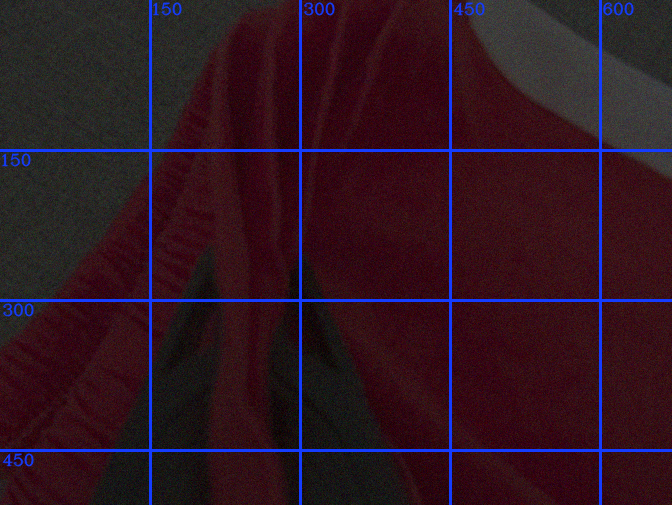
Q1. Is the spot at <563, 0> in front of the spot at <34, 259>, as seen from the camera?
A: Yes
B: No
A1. B

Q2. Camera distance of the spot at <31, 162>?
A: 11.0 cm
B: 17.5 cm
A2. B

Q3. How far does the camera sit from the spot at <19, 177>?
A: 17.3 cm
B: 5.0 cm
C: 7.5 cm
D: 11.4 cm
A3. A

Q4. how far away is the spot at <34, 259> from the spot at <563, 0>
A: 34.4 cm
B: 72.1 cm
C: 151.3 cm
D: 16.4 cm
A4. D

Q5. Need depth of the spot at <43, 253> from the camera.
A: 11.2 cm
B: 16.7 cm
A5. B

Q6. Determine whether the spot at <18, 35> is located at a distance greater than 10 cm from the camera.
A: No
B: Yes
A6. B

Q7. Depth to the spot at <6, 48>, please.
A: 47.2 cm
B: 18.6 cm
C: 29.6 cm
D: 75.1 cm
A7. B

